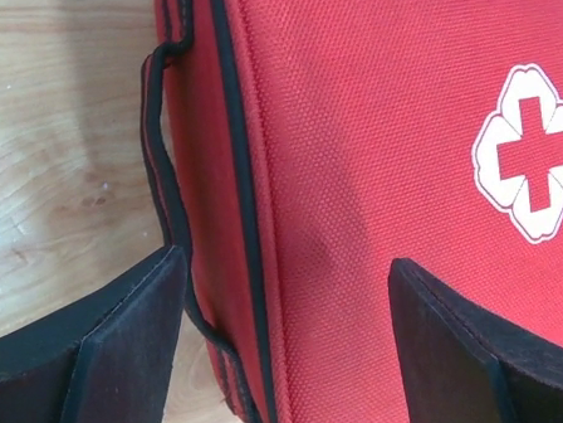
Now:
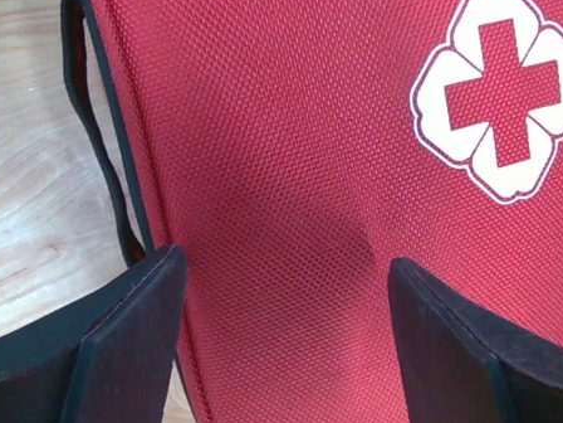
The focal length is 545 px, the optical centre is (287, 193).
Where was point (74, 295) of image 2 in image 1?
[42, 306]
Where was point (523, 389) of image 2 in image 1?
on the gripper
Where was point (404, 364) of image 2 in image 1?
on the gripper
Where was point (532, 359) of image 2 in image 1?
on the gripper
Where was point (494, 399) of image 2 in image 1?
on the gripper
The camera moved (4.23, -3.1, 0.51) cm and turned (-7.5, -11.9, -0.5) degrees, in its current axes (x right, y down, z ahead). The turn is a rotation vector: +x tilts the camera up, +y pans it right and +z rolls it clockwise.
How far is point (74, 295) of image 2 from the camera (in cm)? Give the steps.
In image 1: (42, 306)
Lens distortion: small
Corrected for the turn = (42, 306) rotated by (7.5, 11.9, 0.5) degrees = (171, 226)
Shift in x = 171 − 74 = 97 px
Pixels from centre = 171 − 287 = -116 px
Depth = (focal length × move right − pixels from centre × move ahead) / shift = (545 × 4.23 − (-116) × 0.51) / 97 = (2305.35 − (-59.16)) / 97 = 2364.51 / 97 = 24.4 cm
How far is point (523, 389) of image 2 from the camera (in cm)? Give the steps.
In image 1: it moves with the camera, so can't triangulate
Depth ≈ 6.4 cm
